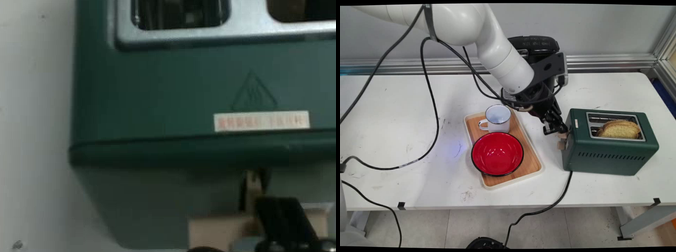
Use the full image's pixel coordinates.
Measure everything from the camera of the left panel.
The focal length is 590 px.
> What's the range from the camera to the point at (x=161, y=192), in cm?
The camera is 22.1 cm from the point at (x=161, y=192).
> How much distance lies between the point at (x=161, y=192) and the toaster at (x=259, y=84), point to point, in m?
About 0.057 m, straight-line.
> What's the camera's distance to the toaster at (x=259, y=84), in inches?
About 7.7 in from the camera.
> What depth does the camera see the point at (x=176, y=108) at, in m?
Close to 0.194 m.
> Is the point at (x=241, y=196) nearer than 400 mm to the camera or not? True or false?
true
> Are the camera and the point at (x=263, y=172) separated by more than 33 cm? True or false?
false
